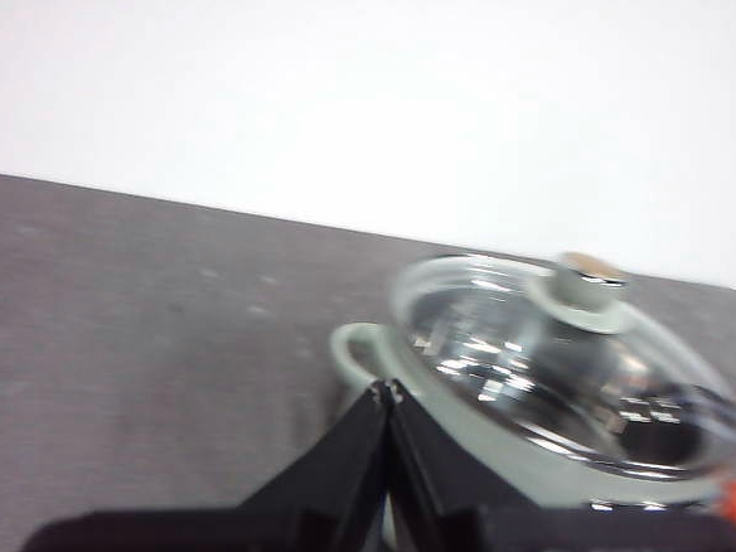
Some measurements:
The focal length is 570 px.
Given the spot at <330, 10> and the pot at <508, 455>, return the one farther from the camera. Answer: Looks like the spot at <330, 10>.
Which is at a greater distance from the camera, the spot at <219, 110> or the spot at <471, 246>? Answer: The spot at <471, 246> is farther.
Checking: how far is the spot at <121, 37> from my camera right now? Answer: The spot at <121, 37> sits about 69.5 centimetres away.
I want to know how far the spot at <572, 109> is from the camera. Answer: 87.7 centimetres, roughly.
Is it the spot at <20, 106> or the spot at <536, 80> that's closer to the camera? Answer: Should be the spot at <20, 106>.
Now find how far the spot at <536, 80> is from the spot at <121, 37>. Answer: Roughly 55.8 centimetres in a straight line.
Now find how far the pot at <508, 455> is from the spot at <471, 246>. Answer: 69.8 centimetres or so.
